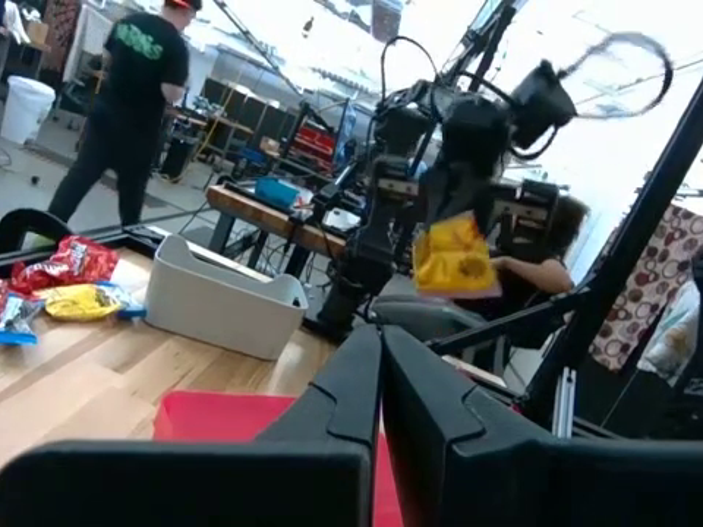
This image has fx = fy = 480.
Q: Where along the depth axis is the spot at 191,337, counting from the camera (m)?
A: Roughly 0.57 metres from the viewpoint.
Q: Looking at this photo, what's the depth of the spot at 658,349 (m)?
A: Maybe 2.61 metres.
Q: From where the camera sits, does the spot at 627,324 lie nearer than the spot at 248,188? Return a boolean.
A: false
